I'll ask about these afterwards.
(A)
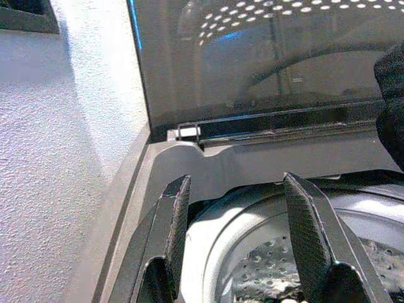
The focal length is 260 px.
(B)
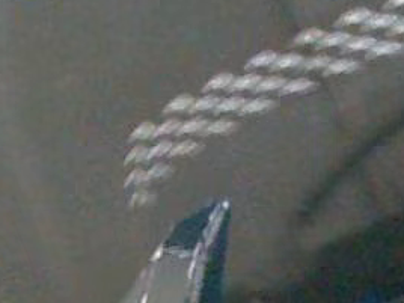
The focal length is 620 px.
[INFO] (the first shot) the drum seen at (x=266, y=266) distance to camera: 48.7 cm
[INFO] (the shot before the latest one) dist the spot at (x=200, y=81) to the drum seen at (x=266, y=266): 36.1 cm
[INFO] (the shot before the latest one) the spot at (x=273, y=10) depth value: 34.0 cm
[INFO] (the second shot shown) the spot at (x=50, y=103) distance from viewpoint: 28.6 cm
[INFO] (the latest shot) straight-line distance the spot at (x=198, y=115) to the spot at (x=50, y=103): 6.7 cm
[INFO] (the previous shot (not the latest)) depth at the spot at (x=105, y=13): 48.3 cm
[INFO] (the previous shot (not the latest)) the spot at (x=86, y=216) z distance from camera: 47.7 cm
